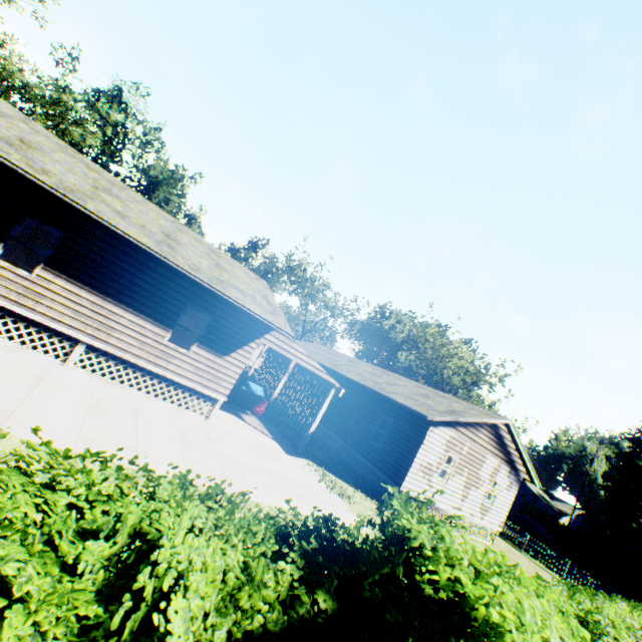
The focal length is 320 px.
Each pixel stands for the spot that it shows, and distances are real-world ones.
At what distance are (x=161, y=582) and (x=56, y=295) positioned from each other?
1067 cm

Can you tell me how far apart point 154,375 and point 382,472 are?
1132cm

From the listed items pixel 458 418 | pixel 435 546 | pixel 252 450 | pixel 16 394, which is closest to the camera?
pixel 435 546

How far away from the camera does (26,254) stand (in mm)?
16734

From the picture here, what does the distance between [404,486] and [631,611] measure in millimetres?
7559

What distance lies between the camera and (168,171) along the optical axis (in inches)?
2933

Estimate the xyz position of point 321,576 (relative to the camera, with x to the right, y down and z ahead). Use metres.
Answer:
(0.00, 2.11, 2.65)

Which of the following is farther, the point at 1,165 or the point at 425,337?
the point at 425,337

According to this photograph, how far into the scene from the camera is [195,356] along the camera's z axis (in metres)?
11.9

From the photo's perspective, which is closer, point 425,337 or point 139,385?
point 139,385

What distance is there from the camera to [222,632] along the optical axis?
2.20m

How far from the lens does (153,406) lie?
10.9 m

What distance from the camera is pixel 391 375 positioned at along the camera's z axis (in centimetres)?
2378

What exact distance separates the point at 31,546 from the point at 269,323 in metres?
10.2

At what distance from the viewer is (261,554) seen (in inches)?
115

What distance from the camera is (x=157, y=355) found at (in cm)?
1131

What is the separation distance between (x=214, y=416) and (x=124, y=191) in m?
10.2

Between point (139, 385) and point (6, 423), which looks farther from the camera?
point (139, 385)

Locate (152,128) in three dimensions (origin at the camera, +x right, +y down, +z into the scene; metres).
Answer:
(-39.98, -45.71, 76.38)

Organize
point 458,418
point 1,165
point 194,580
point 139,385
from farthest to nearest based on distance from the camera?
point 458,418, point 139,385, point 1,165, point 194,580

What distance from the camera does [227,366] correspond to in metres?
12.6

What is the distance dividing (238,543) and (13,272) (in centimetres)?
1091

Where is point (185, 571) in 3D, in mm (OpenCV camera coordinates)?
(-892, 1643, 2107)
